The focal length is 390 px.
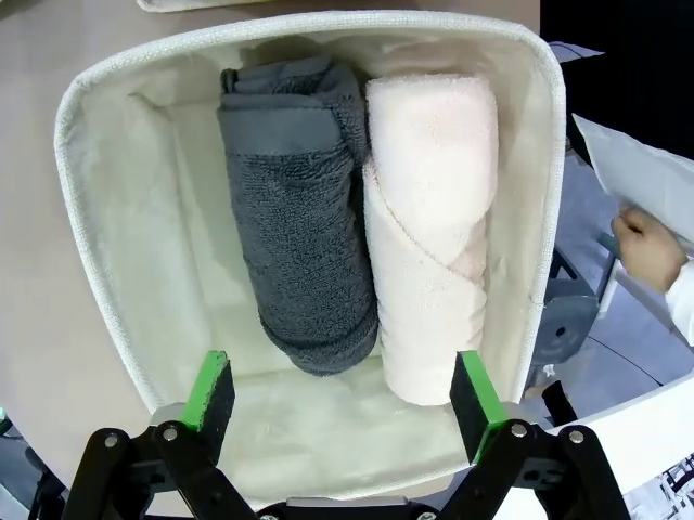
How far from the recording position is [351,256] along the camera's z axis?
0.719 feet

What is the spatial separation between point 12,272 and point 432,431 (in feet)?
1.26

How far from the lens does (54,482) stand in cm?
156.0

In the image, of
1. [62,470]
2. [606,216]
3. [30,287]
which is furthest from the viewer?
[606,216]

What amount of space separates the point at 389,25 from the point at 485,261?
0.508ft

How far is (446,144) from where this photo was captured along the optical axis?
0.18m

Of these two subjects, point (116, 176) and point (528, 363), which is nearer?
point (116, 176)

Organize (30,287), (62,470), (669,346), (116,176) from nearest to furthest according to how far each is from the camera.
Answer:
(116,176), (30,287), (62,470), (669,346)

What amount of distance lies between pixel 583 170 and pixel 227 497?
5.041 feet

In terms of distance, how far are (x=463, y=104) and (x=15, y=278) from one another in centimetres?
37.2

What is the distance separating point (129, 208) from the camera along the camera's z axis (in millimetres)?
187

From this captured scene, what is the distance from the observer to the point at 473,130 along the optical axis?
17.4cm

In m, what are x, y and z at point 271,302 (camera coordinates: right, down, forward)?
(-0.044, 0.020, 0.224)

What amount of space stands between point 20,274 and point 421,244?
33.1cm

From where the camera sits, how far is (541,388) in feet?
5.67

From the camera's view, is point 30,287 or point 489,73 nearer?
point 489,73

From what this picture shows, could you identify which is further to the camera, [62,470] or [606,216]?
[606,216]

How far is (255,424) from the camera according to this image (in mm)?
291

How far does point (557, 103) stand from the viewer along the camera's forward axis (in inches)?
5.66

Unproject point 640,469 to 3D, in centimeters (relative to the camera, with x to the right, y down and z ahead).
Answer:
(75.4, 52.1, 71.2)

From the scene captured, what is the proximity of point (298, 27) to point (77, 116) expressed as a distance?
0.10 meters

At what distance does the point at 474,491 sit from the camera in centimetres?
7.1

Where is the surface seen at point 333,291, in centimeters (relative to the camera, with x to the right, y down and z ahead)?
(-0.8, 1.4, 22.3)
